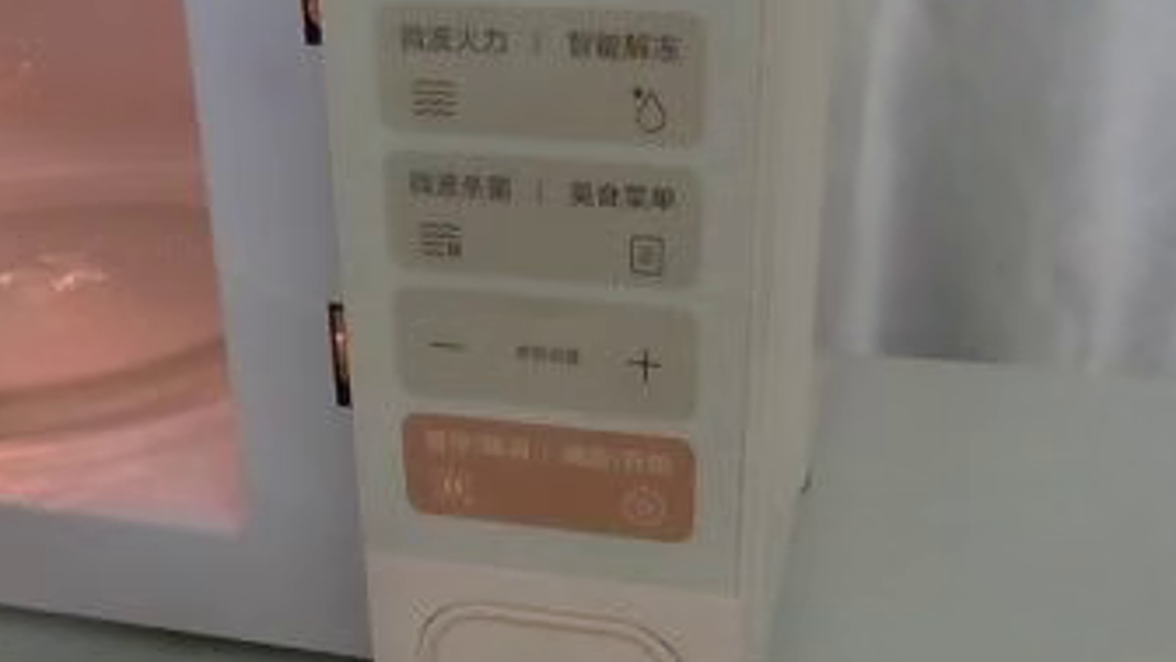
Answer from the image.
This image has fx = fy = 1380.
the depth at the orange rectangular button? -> Roughly 0.273 meters from the viewpoint.
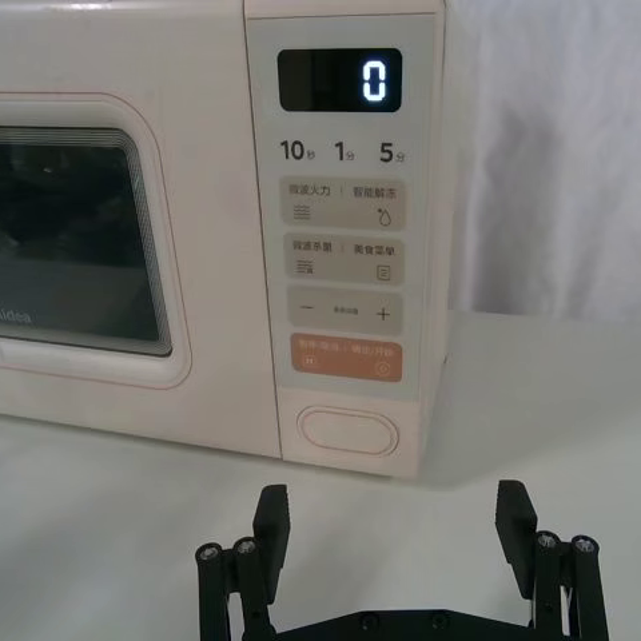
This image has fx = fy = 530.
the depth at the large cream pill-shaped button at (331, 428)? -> Roughly 0.292 meters from the viewpoint.
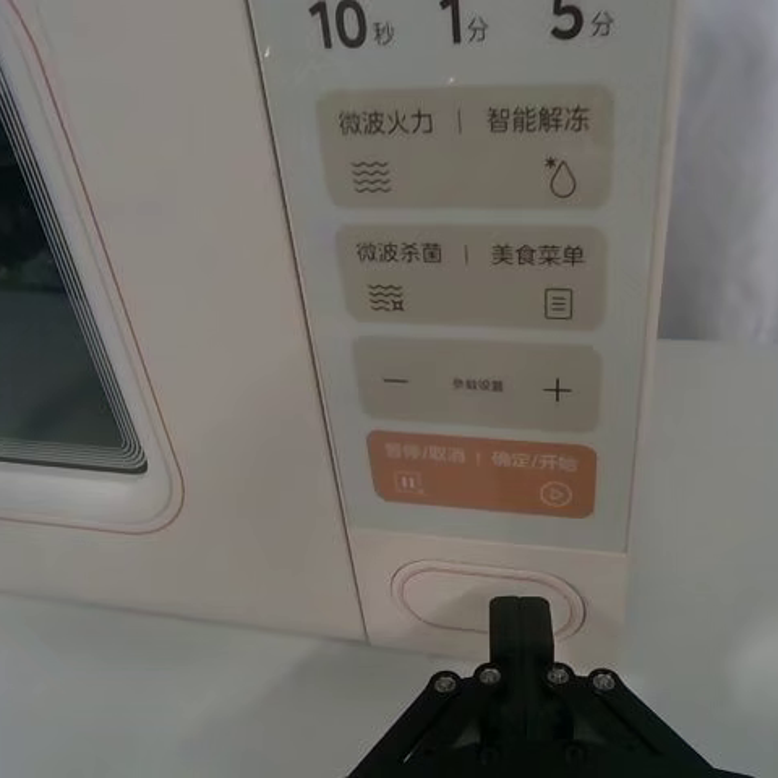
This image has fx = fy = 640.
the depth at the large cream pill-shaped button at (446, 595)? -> Roughly 0.189 meters from the viewpoint.
